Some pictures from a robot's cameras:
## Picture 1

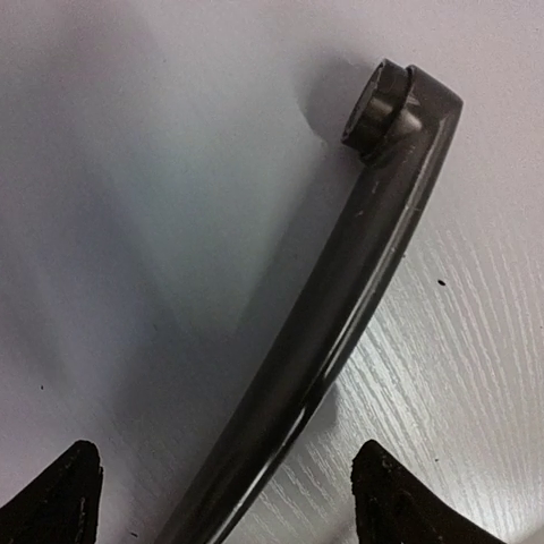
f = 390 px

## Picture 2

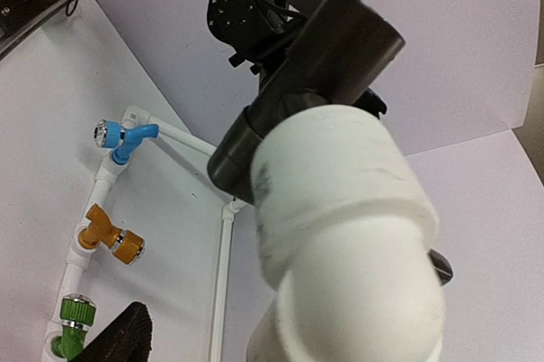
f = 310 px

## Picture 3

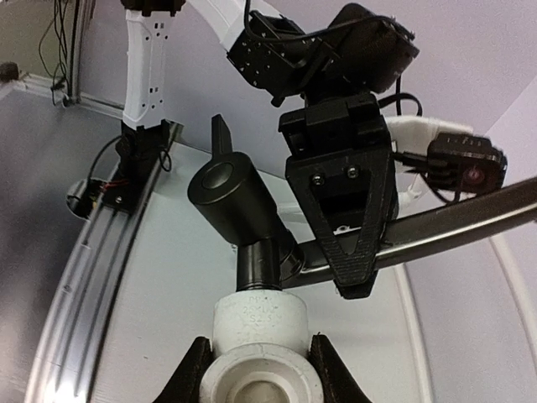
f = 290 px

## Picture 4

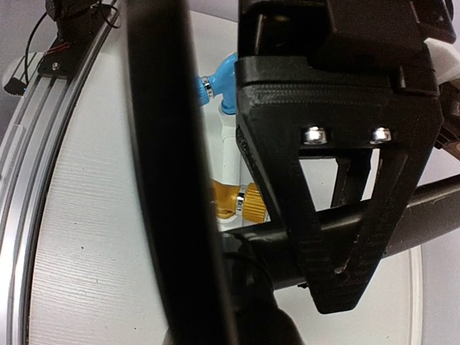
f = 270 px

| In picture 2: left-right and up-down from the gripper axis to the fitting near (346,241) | right 1 cm, up 6 cm |
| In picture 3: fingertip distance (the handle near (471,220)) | 12 cm |
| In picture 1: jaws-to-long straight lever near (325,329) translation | right 2 cm, up 4 cm, forward 1 cm |
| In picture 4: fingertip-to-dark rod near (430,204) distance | 10 cm |
